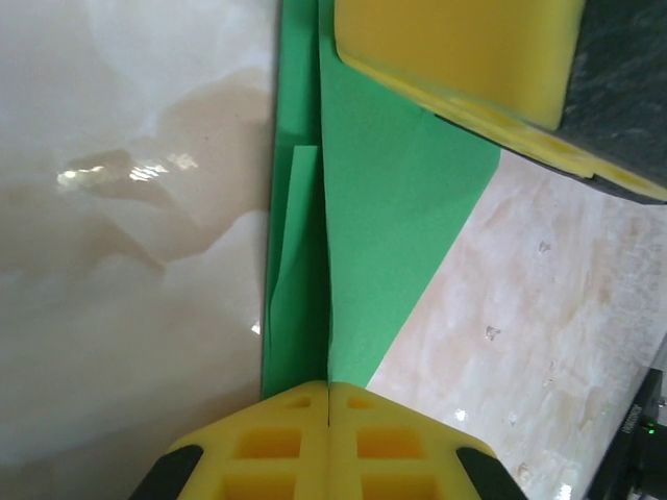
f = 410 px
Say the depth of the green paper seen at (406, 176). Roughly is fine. 0.11 m.
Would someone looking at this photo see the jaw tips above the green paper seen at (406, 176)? No.
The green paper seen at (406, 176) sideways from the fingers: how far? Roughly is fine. 0.02 m to the right.
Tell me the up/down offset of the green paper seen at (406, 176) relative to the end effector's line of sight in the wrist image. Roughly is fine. 0.04 m up.
